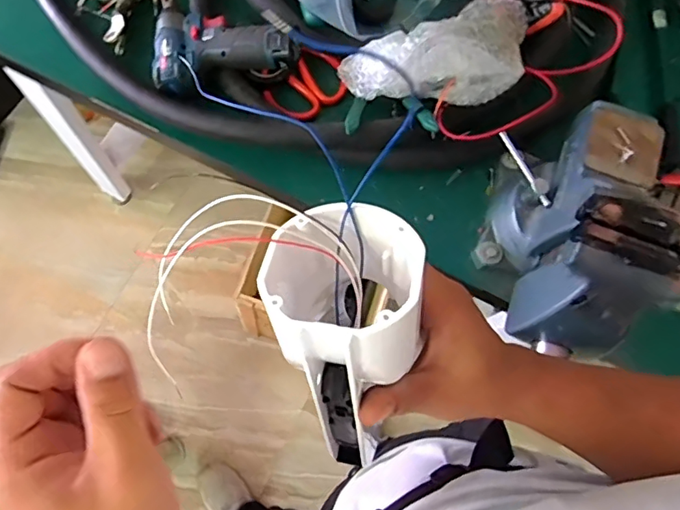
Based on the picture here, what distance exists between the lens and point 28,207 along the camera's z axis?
1.482m

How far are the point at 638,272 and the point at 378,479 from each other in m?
0.286

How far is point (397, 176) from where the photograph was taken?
2.255ft

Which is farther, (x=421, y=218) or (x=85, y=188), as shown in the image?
(x=85, y=188)

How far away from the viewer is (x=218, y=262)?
1.457 metres

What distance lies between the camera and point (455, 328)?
0.292 metres

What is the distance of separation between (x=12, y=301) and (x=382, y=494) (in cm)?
139.5

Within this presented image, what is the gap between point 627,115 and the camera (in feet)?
1.950

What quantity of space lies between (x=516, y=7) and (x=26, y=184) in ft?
4.657

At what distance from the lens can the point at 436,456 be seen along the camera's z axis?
45.4 centimetres

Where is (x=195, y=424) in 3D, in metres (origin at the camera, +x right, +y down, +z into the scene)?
(-0.383, 0.447, 1.317)

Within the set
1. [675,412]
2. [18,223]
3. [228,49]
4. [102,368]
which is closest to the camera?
[102,368]

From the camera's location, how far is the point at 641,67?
0.758m

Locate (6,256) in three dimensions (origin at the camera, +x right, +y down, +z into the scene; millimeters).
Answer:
(-987, 6, 1431)

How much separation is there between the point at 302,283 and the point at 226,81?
458 mm

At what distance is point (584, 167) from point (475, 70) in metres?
0.164

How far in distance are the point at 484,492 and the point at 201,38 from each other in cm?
57.7

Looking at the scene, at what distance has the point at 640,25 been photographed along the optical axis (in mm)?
775

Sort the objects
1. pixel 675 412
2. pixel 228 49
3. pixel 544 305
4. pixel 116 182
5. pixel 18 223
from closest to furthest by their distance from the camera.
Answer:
pixel 675 412, pixel 544 305, pixel 228 49, pixel 116 182, pixel 18 223

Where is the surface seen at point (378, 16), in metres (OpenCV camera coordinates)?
(0.051, -0.328, 0.730)

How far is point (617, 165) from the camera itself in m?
0.577

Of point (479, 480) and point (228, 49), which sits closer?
point (479, 480)

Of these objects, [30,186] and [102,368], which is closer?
[102,368]
